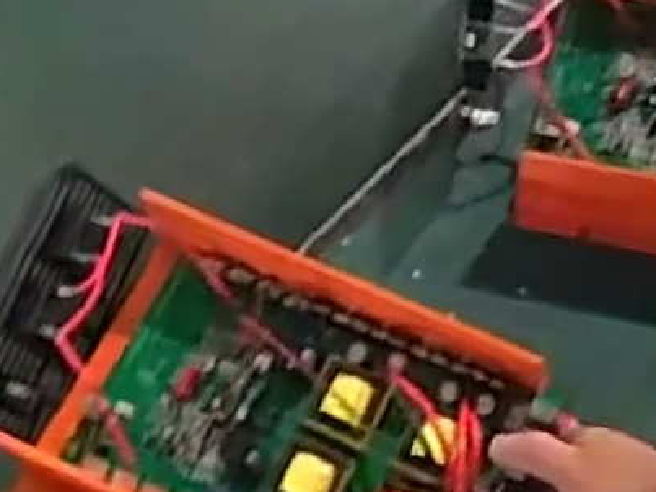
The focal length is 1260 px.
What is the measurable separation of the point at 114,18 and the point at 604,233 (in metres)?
1.08

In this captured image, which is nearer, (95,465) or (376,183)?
(95,465)

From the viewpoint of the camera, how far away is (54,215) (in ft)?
2.91

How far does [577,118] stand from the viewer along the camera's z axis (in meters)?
0.86

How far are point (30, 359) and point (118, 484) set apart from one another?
0.396 ft

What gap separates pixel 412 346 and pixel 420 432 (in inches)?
3.00

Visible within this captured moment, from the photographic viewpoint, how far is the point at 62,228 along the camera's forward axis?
0.88 metres

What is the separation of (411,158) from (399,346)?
14.1 centimetres

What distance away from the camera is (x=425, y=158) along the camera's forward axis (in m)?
0.89

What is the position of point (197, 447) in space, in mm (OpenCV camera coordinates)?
(-85, 132, 831)

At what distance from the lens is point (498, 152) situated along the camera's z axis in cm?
88.7

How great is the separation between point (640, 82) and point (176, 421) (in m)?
0.39

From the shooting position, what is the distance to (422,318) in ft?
2.60

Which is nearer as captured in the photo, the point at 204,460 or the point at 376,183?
the point at 204,460

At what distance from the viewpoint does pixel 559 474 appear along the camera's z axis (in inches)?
27.16

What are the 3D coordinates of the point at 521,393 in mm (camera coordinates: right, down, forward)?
(125, 95, 809)

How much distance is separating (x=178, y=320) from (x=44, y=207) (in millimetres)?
120

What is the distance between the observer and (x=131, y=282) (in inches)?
35.69

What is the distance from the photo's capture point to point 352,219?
35.58 inches

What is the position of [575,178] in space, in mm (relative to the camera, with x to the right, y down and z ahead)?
(163, -45, 825)
